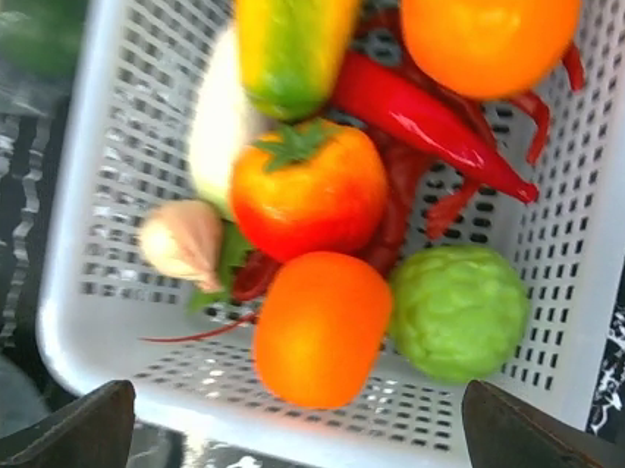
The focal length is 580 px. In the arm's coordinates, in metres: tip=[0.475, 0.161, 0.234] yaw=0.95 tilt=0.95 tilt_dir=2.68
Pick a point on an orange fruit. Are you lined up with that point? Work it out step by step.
Orange fruit: at (329, 301)
Spot straight below the gripper: (354, 376)
Error right in the image ≈ -0.010 m
Error up in the image ≈ 0.032 m
Image right, in the arm's axes = (cos(yaw), sin(yaw)) = (cos(0.95), sin(0.95)) = (0.582, 0.813)
Image up, in the arm's axes = (-sin(yaw), cos(yaw)) = (-0.813, 0.582)
Move = error right × image right + error up × image up = -0.010 × (0.582, 0.813) + 0.032 × (-0.813, 0.582) = (-0.032, 0.010) m
Goal = tip + move = (0.475, 0.161) + (-0.032, 0.010) = (0.443, 0.171) m
Length of the move = √((-0.032)² + 0.010²) = 0.034 m
Lined up (within 0.02 m)? 0.034 ≥ 0.02, so no
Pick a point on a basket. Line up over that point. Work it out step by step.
Basket: at (159, 11)
Spot straight below the gripper: (354, 376)
Error right in the image ≈ -0.109 m
Error up in the image ≈ 0.199 m
Image right, in the arm's axes = (cos(yaw), sin(yaw)) = (cos(0.95), sin(0.95)) = (0.582, 0.813)
Image up, in the arm's axes = (-sin(yaw), cos(yaw)) = (-0.813, 0.582)
Move = error right × image right + error up × image up = -0.109 × (0.582, 0.813) + 0.199 × (-0.813, 0.582) = (-0.225, 0.027) m
Goal = tip + move = (0.475, 0.161) + (-0.225, 0.027) = (0.250, 0.188) m
Length of the move = √((-0.225)² + 0.027²) = 0.227 m
Lined up already (within 0.02 m)? 0.227 ≥ 0.02, so no
